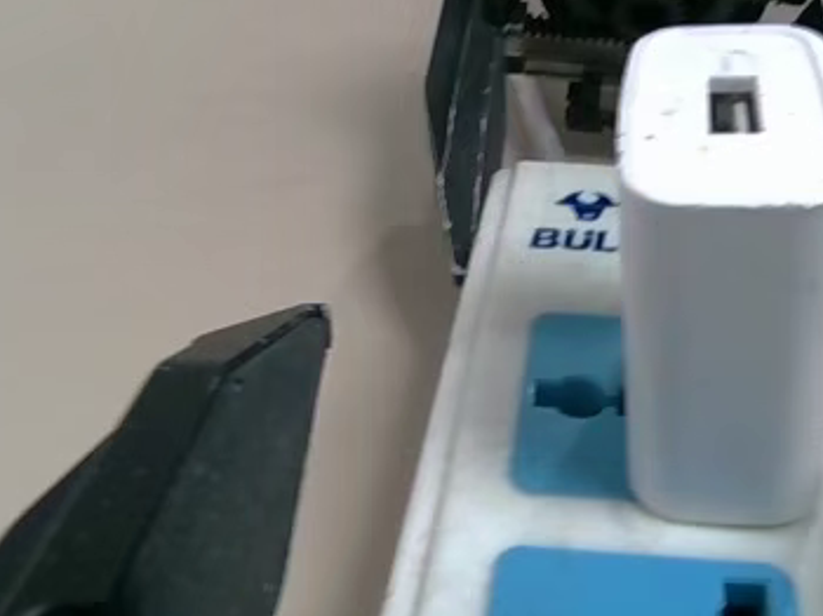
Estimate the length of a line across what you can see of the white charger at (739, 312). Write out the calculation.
Actual size: about 6.4 cm
Endpoints: (739, 27), (739, 523)
Size in the image = 523 - 27 = 496 px
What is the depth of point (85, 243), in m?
0.21
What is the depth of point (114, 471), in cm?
6.6
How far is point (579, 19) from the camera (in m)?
0.21
